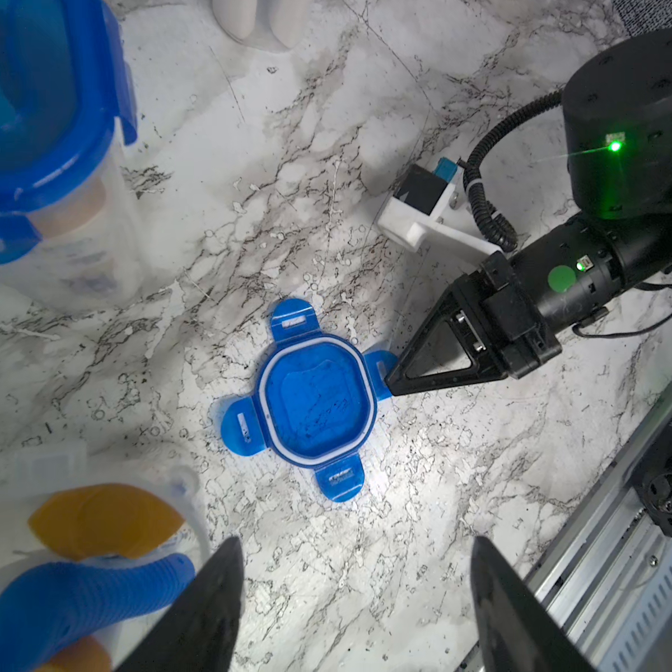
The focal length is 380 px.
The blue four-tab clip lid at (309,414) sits 0.249m from the camera.
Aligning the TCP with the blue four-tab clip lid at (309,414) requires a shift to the left.
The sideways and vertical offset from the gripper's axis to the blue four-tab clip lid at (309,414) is 0.026m to the left and 0.064m down.
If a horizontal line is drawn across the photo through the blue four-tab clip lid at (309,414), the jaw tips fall below it.
